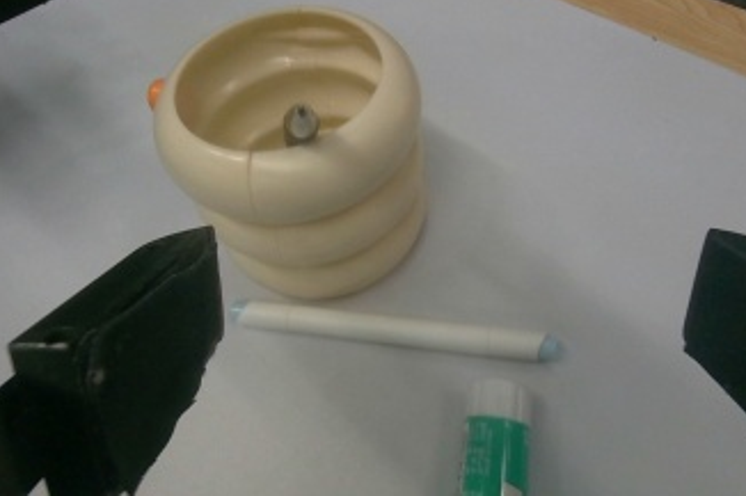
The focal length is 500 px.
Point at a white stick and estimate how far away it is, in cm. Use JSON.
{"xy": [397, 330], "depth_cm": 21.9}
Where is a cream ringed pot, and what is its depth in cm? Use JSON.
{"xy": [312, 204], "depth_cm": 17.1}
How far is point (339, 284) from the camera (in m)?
0.222
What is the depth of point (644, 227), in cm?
24.9
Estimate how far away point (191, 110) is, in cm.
19.7
